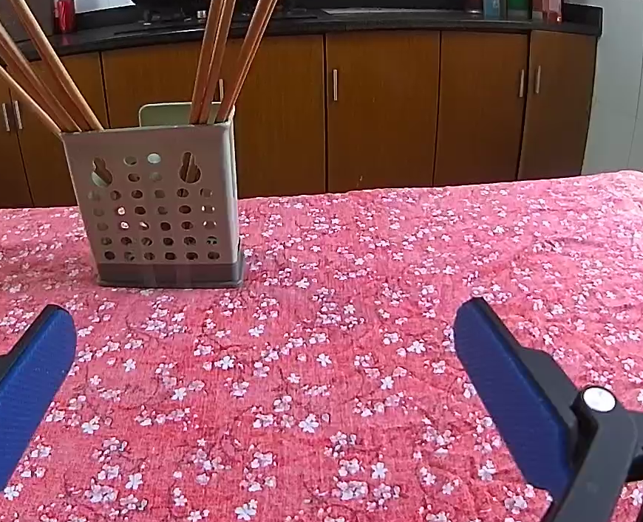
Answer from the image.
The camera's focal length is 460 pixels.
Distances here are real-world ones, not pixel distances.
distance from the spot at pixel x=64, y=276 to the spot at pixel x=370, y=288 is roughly 271 mm
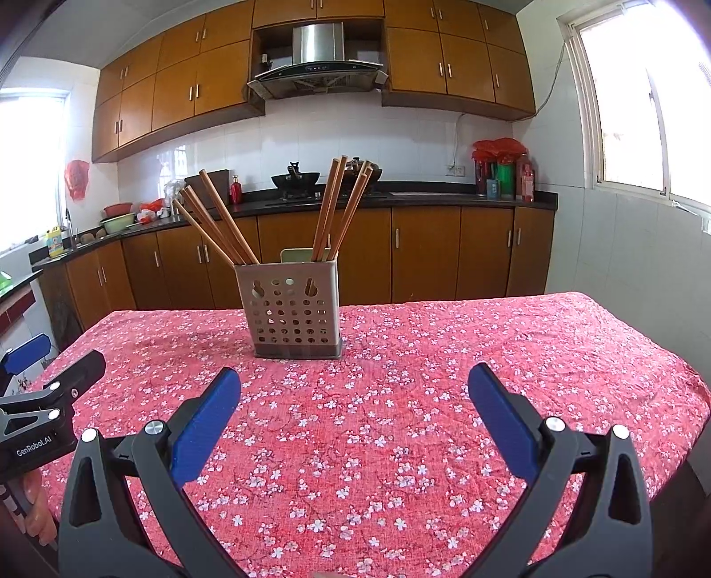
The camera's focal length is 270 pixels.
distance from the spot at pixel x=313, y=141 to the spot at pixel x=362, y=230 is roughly 893 mm
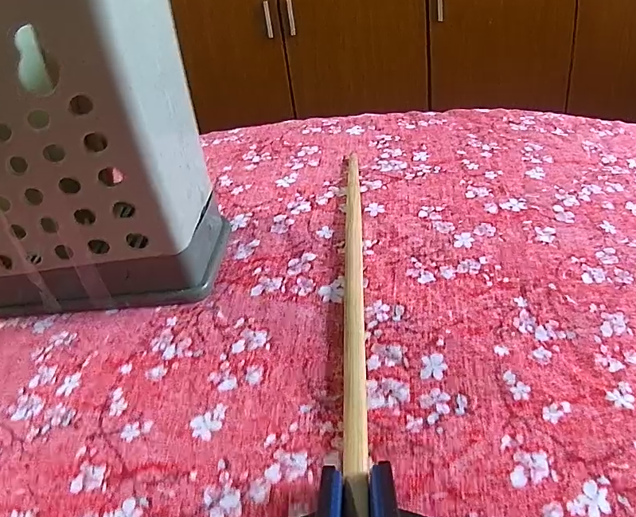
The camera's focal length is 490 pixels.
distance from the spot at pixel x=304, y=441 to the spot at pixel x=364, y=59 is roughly 1276 mm
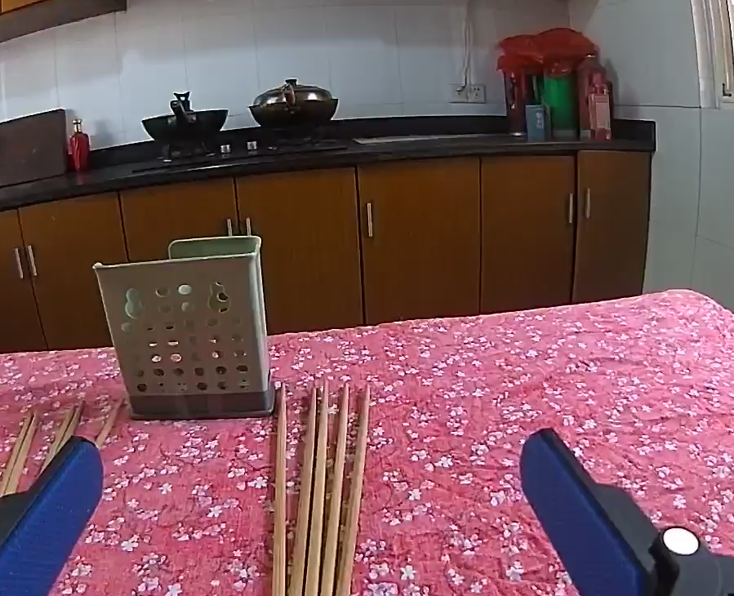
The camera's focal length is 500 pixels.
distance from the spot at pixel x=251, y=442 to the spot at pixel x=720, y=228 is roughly 1676 mm
